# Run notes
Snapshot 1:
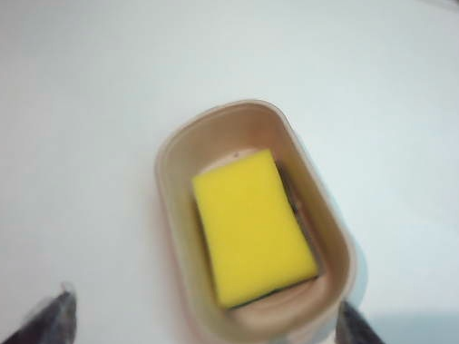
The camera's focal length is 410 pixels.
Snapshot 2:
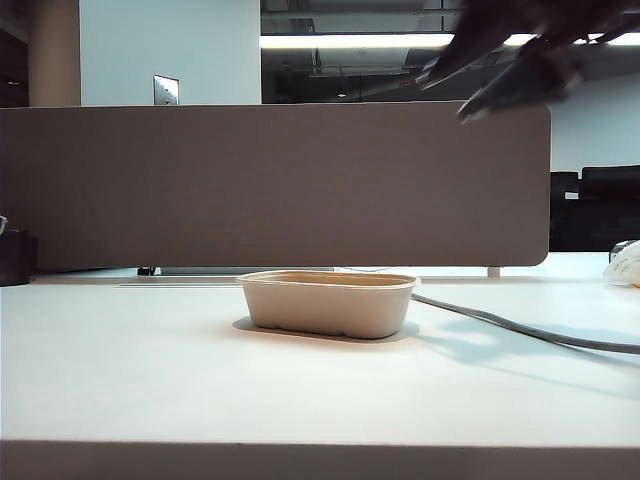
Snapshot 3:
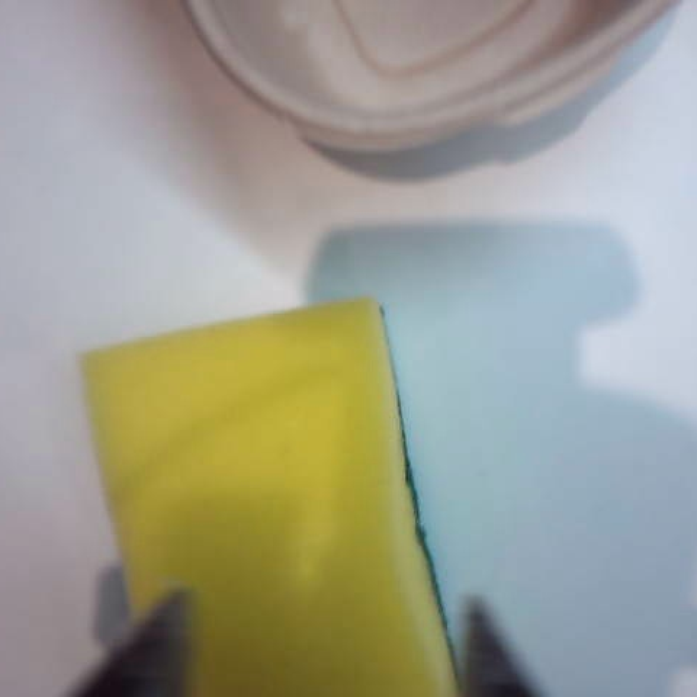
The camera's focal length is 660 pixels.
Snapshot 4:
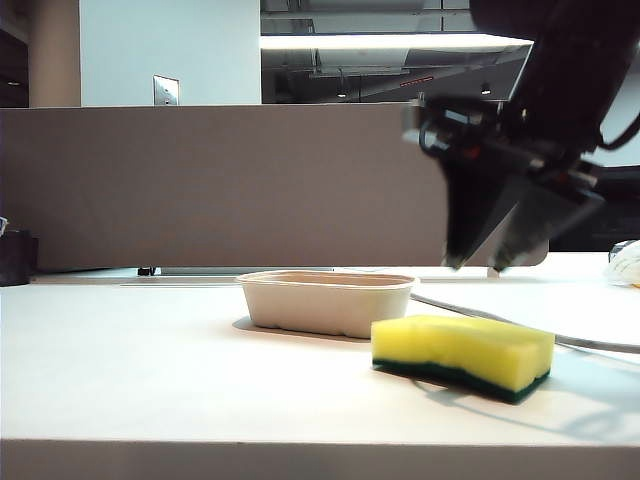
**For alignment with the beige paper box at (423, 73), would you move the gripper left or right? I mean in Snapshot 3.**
right

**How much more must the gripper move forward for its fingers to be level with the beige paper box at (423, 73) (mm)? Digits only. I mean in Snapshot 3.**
117

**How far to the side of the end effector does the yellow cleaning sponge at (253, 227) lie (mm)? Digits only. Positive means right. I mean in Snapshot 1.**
+12

